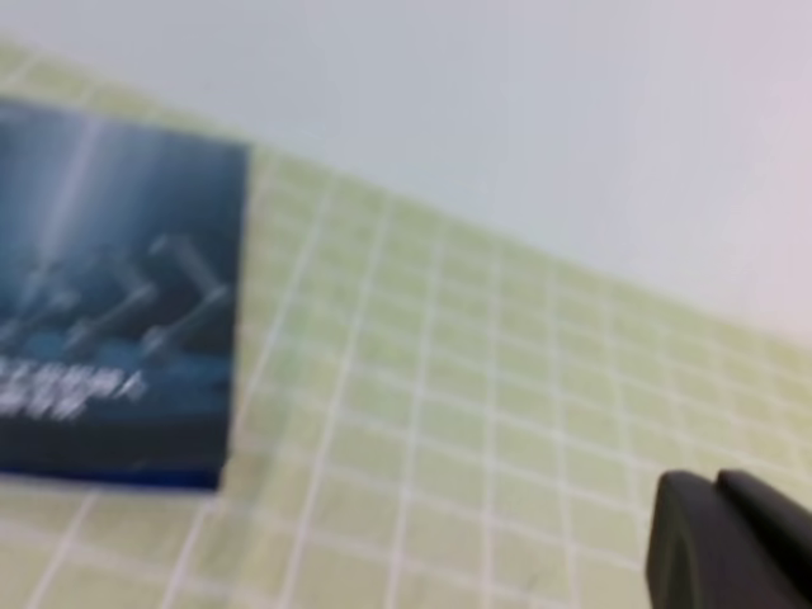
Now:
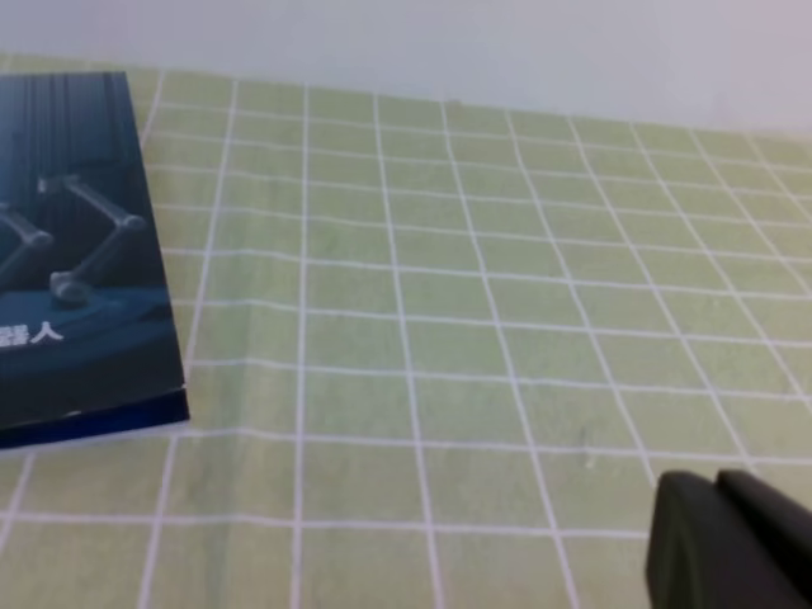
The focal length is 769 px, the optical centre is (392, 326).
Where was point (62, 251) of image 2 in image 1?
[159, 312]
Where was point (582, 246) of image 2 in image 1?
[580, 408]
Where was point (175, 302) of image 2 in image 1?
[234, 379]
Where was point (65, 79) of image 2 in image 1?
[198, 143]
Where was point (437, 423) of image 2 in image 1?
[415, 543]
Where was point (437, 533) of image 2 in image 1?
out of view
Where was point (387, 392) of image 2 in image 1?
[383, 505]
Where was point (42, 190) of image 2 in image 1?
[153, 250]
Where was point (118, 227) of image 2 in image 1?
[207, 298]
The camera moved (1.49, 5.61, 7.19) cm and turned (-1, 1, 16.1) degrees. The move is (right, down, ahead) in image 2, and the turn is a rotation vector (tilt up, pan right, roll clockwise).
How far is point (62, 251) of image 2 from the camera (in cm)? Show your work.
In image 1: (159, 312)
Lens distortion: small
Without the rotation = (159, 312) rotated by (1, -1, -16.1) degrees = (148, 366)
Disparity in y = 366 - 251 = 115 px
Pixels from centre = 366 - 326 = 40 px
Depth = (focal length · move down - pixels from centre · move ahead) / disparity = (769 · 5.61 - 40 · 7.19) / 115 = (4314.09 - 287.6) / 115 = 4026.49 / 115 = 35.0 cm
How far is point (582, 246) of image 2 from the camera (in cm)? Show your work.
In image 1: (580, 408)
Lens distortion: small
Without the rotation = (580, 408) rotated by (1, -1, -16.1) degrees = (579, 341)
Disparity in y = 341 - 246 = 95 px
Pixels from centre = 341 - 326 = 15 px
Depth = (focal length · move down - pixels from centre · move ahead) / disparity = (769 · 5.61 - 15 · 7.19) / 95 = (4314.09 - 107.85) / 95 = 4206.24 / 95 = 44.3 cm
